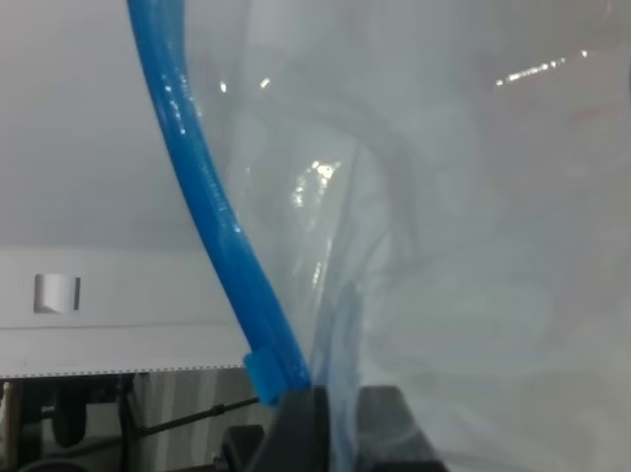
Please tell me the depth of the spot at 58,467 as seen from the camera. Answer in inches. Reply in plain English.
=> Measured from the camera, the spot at 58,467 is 23.2 inches away.
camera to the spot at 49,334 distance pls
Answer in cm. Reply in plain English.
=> Relative to the camera, the spot at 49,334 sits at a depth of 147.3 centimeters.
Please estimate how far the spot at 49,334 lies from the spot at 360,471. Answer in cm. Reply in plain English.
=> The estimated distance from the spot at 360,471 to the spot at 49,334 is 146.5 centimeters.
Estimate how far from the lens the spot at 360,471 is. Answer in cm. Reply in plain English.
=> The depth of the spot at 360,471 is 9.8 centimeters.
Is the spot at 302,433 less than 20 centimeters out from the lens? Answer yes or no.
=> yes
